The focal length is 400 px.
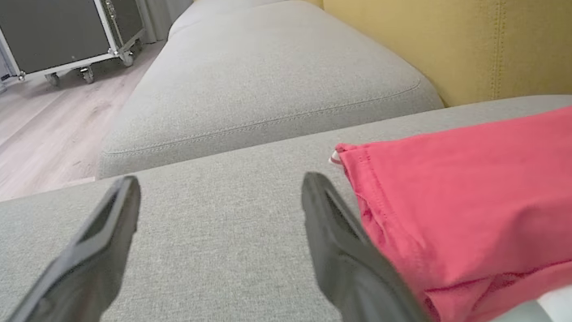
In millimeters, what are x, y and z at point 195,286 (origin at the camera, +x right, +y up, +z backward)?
(-56, -79, -246)

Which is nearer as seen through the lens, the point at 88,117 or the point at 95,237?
the point at 95,237

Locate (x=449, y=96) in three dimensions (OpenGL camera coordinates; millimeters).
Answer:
(243, 99, -652)

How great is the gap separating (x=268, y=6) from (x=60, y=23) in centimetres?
168.1

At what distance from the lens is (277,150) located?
0.421 metres

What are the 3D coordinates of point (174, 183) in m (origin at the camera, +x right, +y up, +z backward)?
(-0.109, -0.022, -0.381)

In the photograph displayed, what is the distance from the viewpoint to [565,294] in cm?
17.6

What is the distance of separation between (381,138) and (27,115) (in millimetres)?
2376

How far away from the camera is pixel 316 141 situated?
0.429 meters

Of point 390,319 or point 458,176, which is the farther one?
point 458,176

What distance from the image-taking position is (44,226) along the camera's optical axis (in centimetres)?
33.9

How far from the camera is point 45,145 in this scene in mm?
1634

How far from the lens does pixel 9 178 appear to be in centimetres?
139.4

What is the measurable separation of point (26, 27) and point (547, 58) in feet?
8.960

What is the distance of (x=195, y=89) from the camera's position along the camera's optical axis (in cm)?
69.0

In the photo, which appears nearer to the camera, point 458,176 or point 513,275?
point 513,275

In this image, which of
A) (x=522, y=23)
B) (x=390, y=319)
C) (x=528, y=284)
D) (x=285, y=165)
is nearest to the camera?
(x=390, y=319)

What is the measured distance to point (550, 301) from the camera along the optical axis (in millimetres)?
176

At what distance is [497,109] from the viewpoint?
1.483 ft

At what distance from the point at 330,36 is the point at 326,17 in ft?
0.878

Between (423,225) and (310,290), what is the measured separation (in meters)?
0.075

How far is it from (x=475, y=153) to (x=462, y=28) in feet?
1.368

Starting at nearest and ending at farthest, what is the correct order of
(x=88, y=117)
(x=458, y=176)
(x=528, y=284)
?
(x=528, y=284) < (x=458, y=176) < (x=88, y=117)
